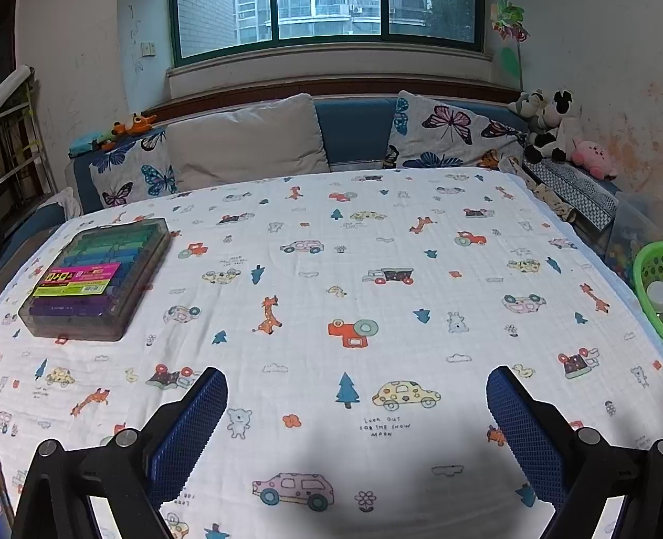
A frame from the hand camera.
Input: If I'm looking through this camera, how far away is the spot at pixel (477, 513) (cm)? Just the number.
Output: 14.9
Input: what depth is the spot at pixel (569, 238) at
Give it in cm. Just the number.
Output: 39.1
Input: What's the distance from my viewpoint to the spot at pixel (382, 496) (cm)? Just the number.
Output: 17.0
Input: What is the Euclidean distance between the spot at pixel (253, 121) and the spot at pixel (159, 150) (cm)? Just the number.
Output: 40.8
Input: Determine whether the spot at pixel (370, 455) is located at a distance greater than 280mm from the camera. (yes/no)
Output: no
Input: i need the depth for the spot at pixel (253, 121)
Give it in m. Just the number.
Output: 1.075
